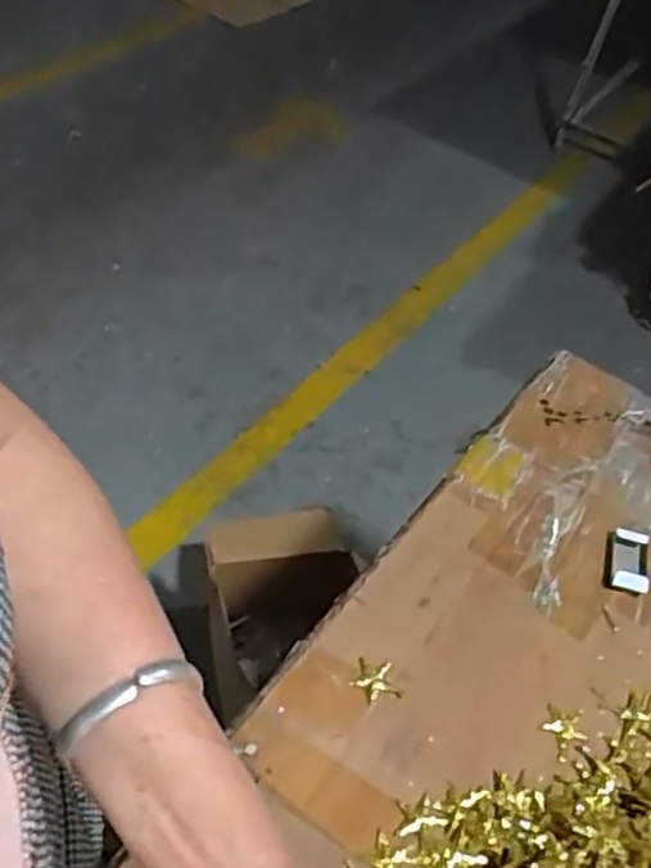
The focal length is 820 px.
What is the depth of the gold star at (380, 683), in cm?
59.2
